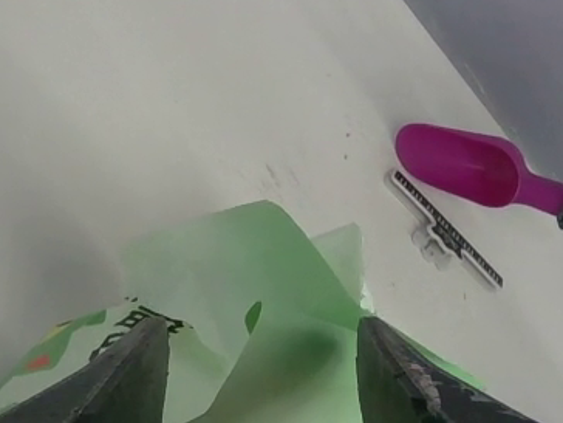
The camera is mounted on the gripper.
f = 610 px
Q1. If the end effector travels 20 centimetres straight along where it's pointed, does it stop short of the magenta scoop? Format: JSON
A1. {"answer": true}

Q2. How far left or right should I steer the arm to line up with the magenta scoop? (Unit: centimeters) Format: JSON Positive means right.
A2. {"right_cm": 19.3}

